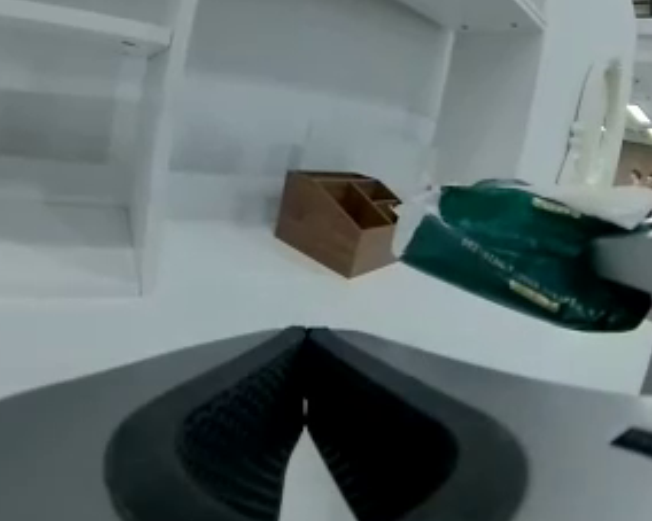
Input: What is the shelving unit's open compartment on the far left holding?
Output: Nothing, it looks empty.
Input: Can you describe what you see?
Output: My dark gripper points towards a white desk with shelves, where there's a brown wooden organizer, and a green and white package is at the right, next to what looks like another gripper.
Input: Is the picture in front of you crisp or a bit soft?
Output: It's a bit soft, with little fine detail.
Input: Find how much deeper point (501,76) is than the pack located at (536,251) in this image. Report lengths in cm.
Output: I'd say 46.0 centimetres.
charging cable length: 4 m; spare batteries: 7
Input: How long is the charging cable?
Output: The charging cable is 4 m long.
